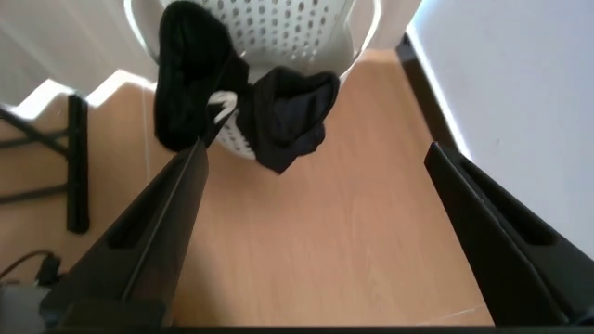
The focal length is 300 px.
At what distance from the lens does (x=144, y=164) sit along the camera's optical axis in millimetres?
830

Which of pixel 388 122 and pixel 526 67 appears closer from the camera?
pixel 526 67

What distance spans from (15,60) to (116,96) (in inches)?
9.23

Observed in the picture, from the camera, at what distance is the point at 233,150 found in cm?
81.0

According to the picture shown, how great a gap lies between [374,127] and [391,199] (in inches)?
8.89

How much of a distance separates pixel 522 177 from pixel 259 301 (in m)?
0.657

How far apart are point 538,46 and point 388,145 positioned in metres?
0.417

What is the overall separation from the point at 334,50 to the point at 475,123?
1.300 feet

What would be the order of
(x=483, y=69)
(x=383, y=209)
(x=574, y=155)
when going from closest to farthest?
(x=574, y=155), (x=483, y=69), (x=383, y=209)

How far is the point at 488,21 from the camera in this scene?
2.143ft

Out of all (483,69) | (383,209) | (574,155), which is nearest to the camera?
(574,155)

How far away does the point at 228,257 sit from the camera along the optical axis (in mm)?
755

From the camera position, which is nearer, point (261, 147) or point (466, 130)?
point (261, 147)

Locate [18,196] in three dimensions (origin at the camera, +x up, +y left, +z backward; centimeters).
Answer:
(-7.6, 71.2, -76.7)

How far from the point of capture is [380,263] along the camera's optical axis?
0.772 metres

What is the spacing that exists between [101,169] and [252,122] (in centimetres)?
53.8

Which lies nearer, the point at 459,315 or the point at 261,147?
the point at 261,147

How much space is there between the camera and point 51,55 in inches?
28.42

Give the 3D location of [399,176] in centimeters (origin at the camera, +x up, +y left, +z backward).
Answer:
(-2.8, -29.9, -86.6)

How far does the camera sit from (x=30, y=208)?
76.9 centimetres

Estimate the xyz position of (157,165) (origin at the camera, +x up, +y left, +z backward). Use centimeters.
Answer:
(0.4, 38.0, -83.0)

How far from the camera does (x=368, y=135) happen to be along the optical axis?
35.77 inches

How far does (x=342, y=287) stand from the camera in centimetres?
74.6
